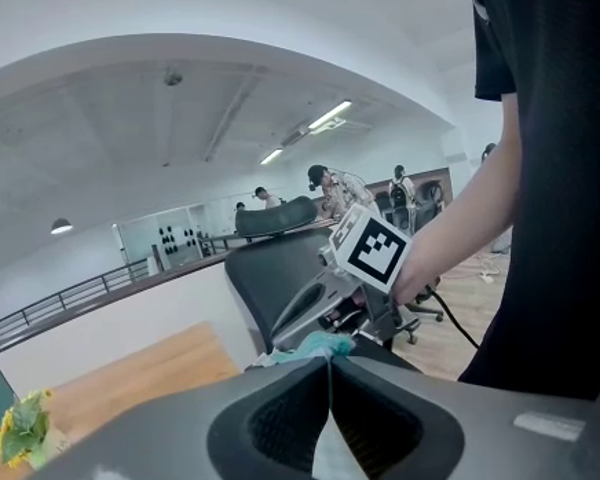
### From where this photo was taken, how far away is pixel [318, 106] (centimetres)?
It's 375.1 centimetres away.

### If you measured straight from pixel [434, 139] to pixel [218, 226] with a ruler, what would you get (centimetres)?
Just about 512.7 centimetres.

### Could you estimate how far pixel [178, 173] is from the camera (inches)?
The camera is 185.0 inches from pixel [178, 173].

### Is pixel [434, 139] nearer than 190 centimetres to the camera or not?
No.

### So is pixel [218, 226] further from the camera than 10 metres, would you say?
No.

